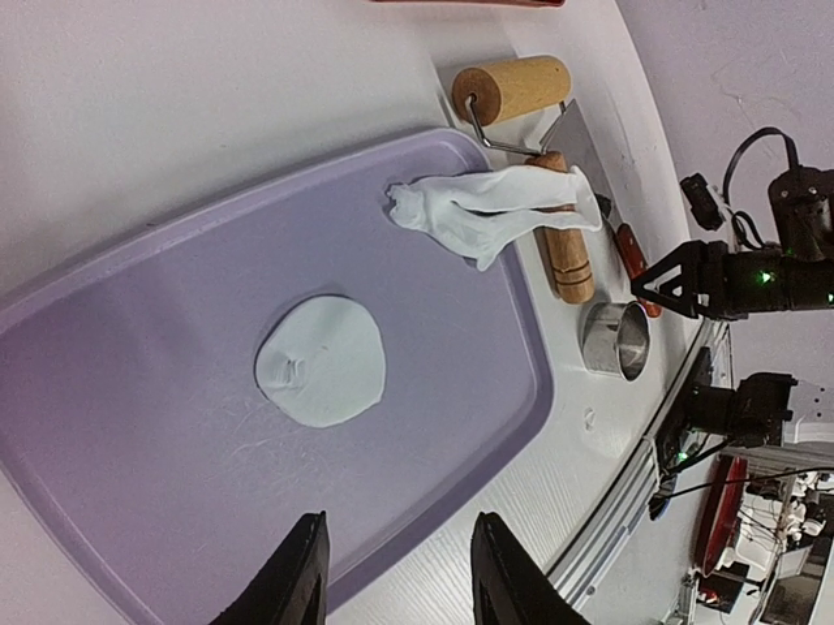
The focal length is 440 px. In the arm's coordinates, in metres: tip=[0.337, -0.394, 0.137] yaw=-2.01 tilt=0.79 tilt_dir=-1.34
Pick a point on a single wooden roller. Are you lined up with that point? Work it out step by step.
Single wooden roller: at (512, 89)
Spot straight below the gripper: (239, 418)
Gap right in the picture ≈ 0.146 m
Gap up in the picture ≈ 0.186 m
Picture right, in the arm's axes = (cos(yaw), sin(yaw)) = (cos(-2.01), sin(-2.01)) = (-0.425, -0.905)
Picture up, in the arm's axes = (-sin(yaw), cos(yaw)) = (0.905, -0.425)
Move = gap right · picture right + gap up · picture up = 0.146 · (-0.425, -0.905) + 0.186 · (0.905, -0.425) = (0.106, -0.211) m
Goal = tip + move = (0.337, -0.394) + (0.106, -0.211) = (0.443, -0.605) m
Distance to move = √(0.106² + (-0.211)²) = 0.236 m
Lined up (within 0.02 m)? 0.236 ≥ 0.02, so no
